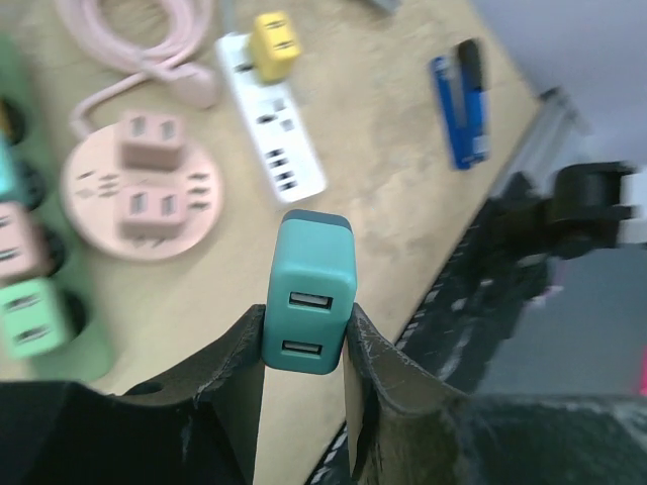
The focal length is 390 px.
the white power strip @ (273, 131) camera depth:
35.0 cm
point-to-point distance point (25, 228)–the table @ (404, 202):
34.9 cm
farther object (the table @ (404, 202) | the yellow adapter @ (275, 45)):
The table
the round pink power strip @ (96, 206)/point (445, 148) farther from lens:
Point (445, 148)
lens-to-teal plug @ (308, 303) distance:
11.7 cm
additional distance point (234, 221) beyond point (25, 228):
13.3 cm
